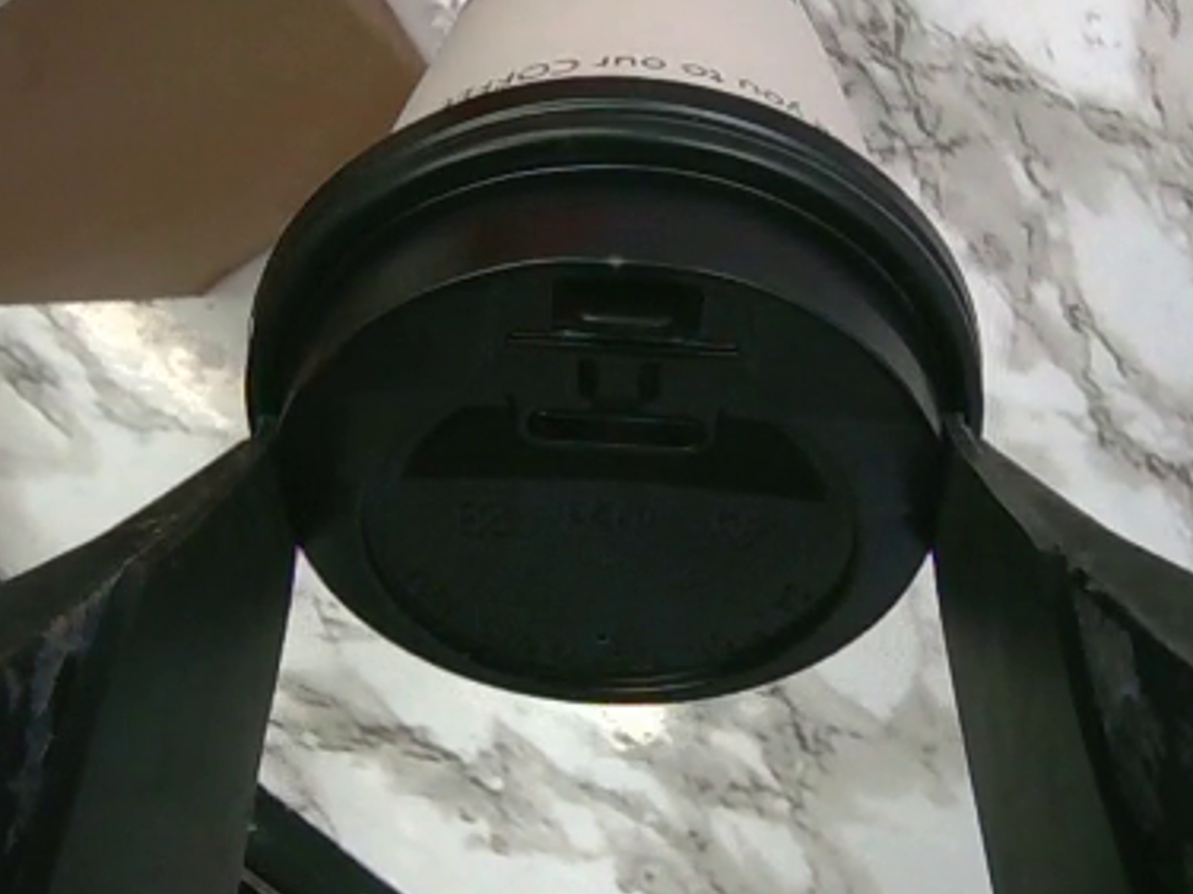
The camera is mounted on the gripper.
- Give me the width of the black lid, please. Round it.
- Around 3 inches
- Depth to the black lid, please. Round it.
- Around 5 inches
